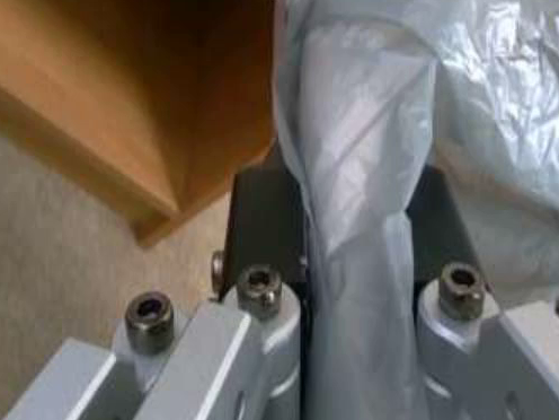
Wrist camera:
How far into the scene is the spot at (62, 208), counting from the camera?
about 0.509 meters
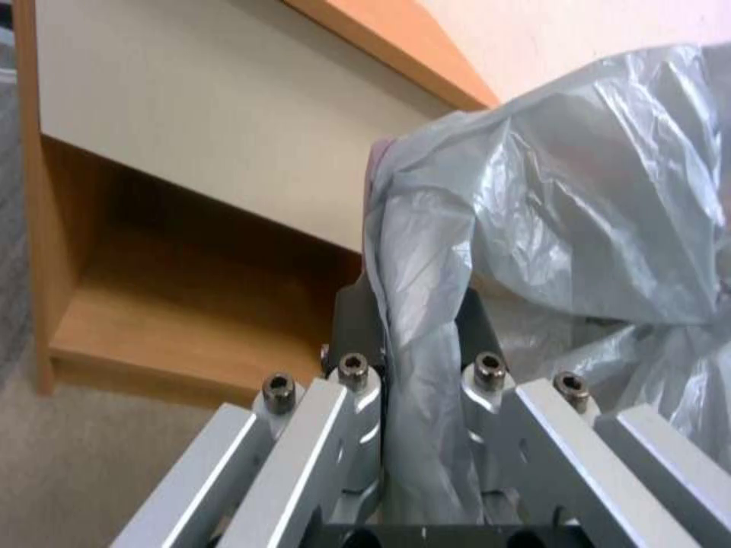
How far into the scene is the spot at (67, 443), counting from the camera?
about 0.423 meters
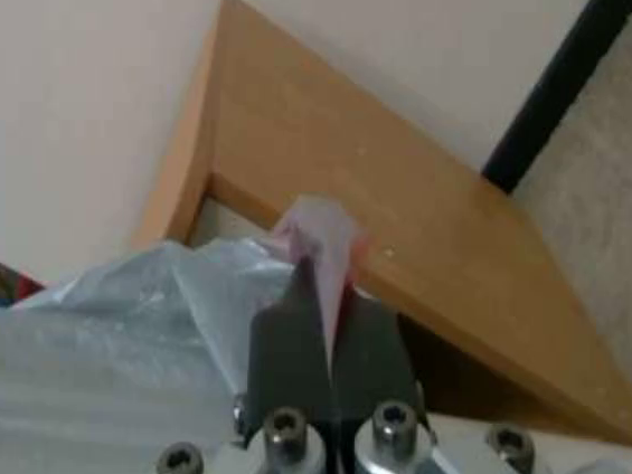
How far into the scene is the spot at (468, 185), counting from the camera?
about 0.661 meters
